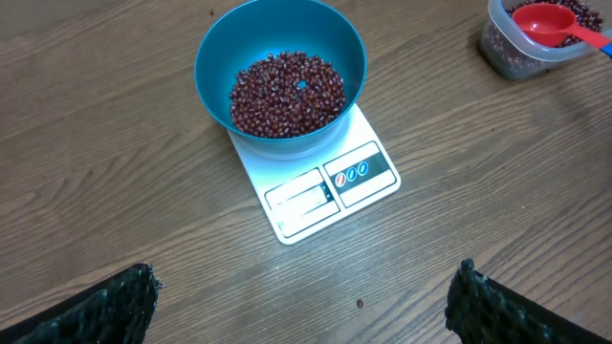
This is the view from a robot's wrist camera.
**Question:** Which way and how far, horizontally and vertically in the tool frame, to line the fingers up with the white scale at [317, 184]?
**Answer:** 12mm right, 92mm down

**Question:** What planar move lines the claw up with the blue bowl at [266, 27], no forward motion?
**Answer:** 46mm left, 66mm up

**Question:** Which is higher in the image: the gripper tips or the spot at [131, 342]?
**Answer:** the gripper tips

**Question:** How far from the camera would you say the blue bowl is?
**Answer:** 349mm

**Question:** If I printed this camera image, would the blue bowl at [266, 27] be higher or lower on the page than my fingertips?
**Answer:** higher

